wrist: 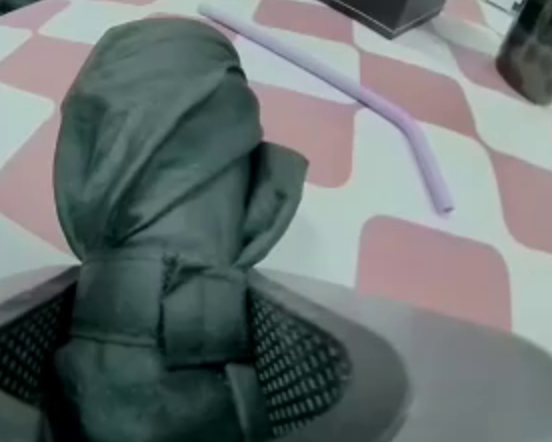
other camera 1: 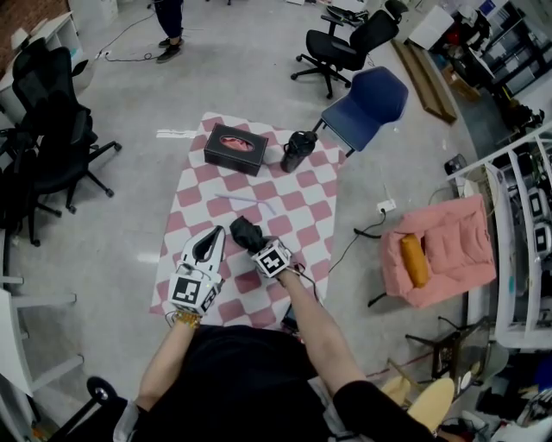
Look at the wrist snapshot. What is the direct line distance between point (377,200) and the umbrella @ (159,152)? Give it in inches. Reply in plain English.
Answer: Point (377,200) and the umbrella @ (159,152) are 4.4 inches apart.
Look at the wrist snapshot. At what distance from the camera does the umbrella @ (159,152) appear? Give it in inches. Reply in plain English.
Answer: The camera's distance to the umbrella @ (159,152) comes out to 3.3 inches.
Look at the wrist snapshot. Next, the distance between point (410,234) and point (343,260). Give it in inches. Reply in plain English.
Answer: The vector from point (410,234) to point (343,260) has a length of 1.5 inches.
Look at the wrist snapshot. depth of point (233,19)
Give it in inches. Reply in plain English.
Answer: The camera's distance to point (233,19) comes out to 8.0 inches.
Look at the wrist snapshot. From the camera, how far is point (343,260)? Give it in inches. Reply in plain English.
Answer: Looking through the camera, point (343,260) is about 5.5 inches away.
